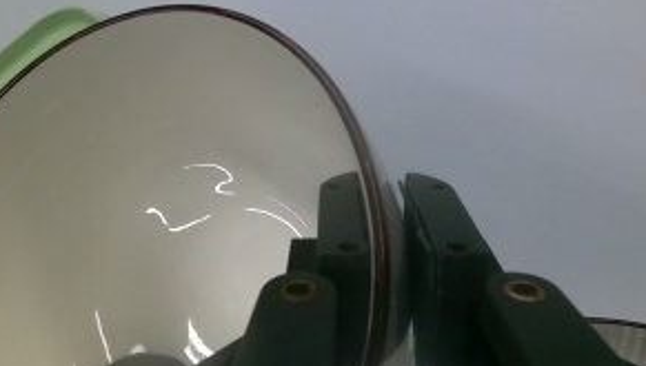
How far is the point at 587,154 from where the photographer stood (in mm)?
215

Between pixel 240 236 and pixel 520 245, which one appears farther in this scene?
pixel 520 245

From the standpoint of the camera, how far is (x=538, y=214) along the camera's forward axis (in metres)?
0.208

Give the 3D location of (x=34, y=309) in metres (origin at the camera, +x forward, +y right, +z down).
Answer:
(0.149, -0.088, 0.039)

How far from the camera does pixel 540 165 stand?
0.717ft

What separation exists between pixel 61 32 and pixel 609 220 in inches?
15.78

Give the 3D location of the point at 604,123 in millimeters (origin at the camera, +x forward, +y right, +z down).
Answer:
(219, 131, -28)

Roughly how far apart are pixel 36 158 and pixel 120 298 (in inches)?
1.92

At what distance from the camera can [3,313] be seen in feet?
0.476

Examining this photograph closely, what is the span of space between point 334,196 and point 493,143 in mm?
168

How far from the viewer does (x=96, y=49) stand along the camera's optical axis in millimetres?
119

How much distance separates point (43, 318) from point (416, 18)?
241mm

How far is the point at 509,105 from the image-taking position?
0.784 feet

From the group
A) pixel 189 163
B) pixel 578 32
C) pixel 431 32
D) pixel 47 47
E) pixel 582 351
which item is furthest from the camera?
pixel 47 47

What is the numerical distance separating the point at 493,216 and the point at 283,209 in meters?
0.113

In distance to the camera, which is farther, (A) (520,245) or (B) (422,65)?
(B) (422,65)

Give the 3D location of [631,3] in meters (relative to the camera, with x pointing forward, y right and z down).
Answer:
(0.248, 0.163, -0.095)

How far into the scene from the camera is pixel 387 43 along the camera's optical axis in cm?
28.4

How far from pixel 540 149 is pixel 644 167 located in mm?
43

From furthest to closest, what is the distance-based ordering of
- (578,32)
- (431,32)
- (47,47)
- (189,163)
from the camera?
1. (47,47)
2. (431,32)
3. (578,32)
4. (189,163)

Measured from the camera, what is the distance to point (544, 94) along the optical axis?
0.236 meters

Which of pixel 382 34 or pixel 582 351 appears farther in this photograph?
pixel 382 34

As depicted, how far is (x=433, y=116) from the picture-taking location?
24.9 centimetres
